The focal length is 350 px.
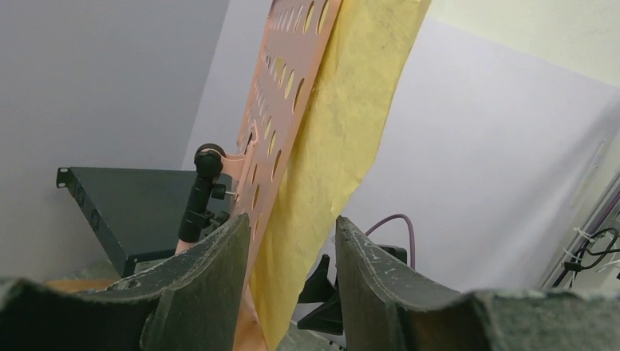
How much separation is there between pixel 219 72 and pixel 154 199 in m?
0.473

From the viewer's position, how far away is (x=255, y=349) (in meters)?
0.255

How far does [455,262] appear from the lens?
87.8 centimetres

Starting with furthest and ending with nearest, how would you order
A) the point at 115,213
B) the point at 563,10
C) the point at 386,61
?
the point at 563,10, the point at 115,213, the point at 386,61

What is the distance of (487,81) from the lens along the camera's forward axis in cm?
82.4

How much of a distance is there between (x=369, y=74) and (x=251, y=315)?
0.739 ft

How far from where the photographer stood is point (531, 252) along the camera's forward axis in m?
0.834

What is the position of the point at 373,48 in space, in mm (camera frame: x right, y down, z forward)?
(24, -47, 129)

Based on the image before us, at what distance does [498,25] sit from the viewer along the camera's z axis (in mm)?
809

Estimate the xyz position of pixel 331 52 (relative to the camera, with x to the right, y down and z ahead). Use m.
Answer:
(0.010, -0.055, 0.156)

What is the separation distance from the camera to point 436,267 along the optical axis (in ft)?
2.923

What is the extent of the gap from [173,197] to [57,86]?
0.943ft

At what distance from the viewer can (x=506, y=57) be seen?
2.661ft

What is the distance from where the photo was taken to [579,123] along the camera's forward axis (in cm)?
78.7

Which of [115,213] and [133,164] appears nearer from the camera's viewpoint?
[115,213]

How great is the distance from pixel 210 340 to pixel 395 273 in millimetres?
52

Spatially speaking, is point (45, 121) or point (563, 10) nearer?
point (45, 121)

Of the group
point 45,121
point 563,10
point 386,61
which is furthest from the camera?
point 563,10

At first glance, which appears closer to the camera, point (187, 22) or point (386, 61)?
point (386, 61)

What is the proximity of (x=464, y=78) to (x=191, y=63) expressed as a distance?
697mm

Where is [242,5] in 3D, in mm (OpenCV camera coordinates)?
(-183, -465, 941)

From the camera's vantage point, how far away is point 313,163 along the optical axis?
6.46 inches

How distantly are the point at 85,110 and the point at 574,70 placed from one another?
1066 mm
